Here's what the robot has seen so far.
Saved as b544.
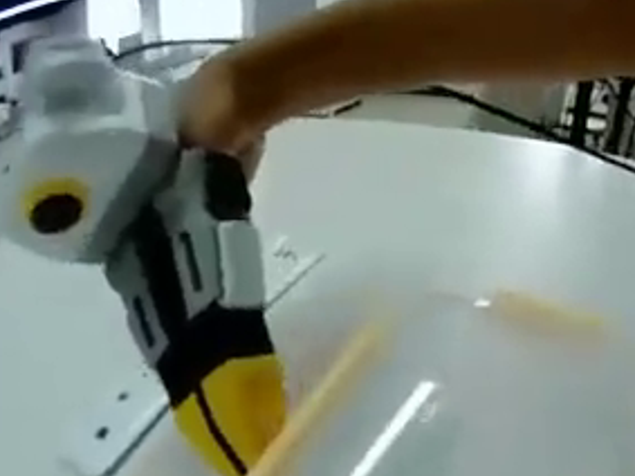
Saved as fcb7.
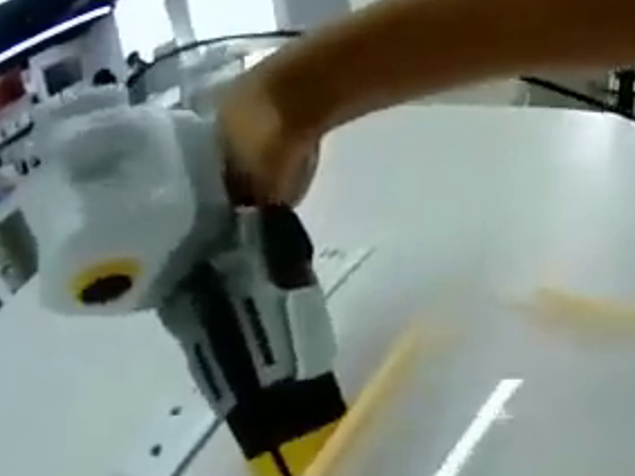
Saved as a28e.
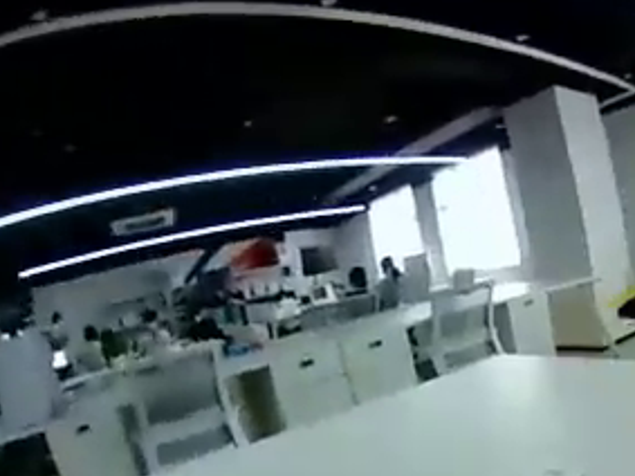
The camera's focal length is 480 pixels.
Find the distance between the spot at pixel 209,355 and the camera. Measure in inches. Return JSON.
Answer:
{"value_in": 83}
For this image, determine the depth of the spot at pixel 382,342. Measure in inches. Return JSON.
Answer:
{"value_in": 99}
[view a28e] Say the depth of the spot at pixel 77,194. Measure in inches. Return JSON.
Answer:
{"value_in": 179}
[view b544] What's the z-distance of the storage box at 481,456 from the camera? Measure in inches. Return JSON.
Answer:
{"value_in": 9}
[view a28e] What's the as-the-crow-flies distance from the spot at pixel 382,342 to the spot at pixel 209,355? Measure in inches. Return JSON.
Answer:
{"value_in": 38}
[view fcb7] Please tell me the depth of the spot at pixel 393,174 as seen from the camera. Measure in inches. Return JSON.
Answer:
{"value_in": 23}
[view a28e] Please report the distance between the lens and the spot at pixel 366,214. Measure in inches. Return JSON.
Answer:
{"value_in": 245}
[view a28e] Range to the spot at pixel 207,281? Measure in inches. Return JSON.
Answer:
{"value_in": 220}
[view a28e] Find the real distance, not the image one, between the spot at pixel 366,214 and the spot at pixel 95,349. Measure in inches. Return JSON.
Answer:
{"value_in": 159}
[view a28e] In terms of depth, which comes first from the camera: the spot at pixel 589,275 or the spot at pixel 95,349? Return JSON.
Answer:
{"value": "spot at pixel 589,275"}
